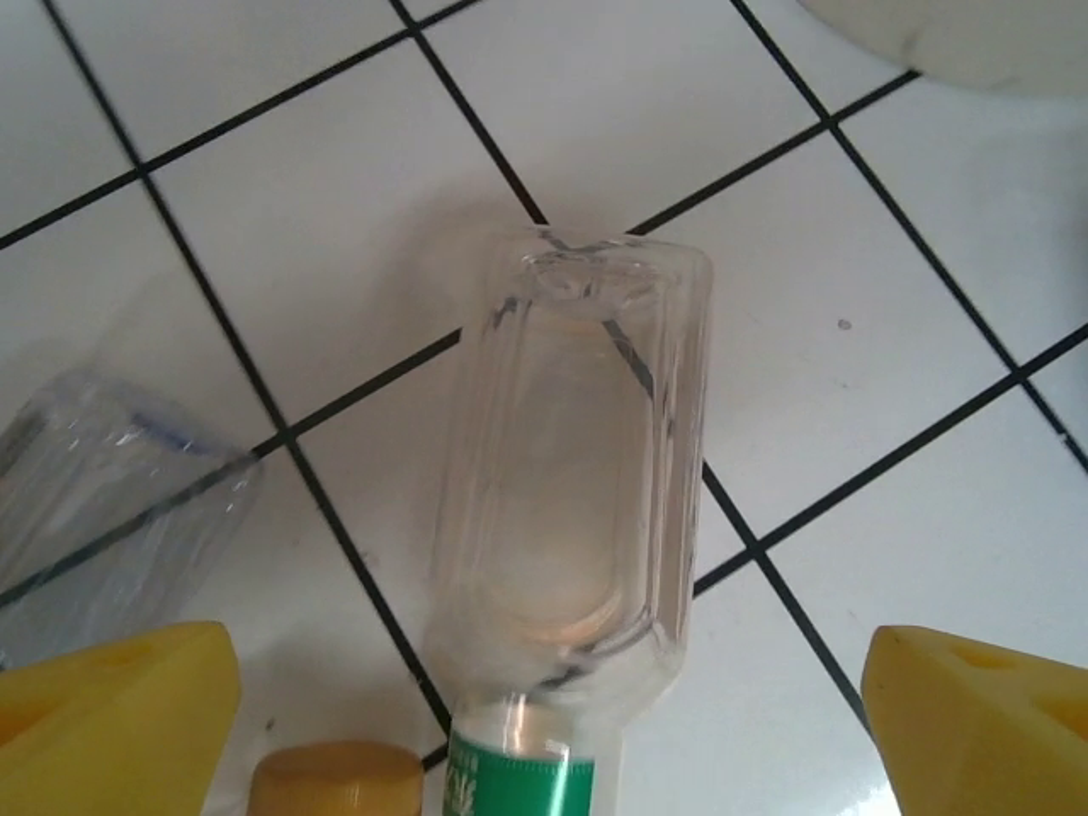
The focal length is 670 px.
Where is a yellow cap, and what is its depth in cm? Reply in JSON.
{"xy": [337, 779], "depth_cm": 14.7}
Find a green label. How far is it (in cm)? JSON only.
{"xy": [519, 784], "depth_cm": 13.7}
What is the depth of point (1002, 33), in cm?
21.3
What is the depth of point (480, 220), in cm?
21.1
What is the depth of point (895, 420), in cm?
20.1
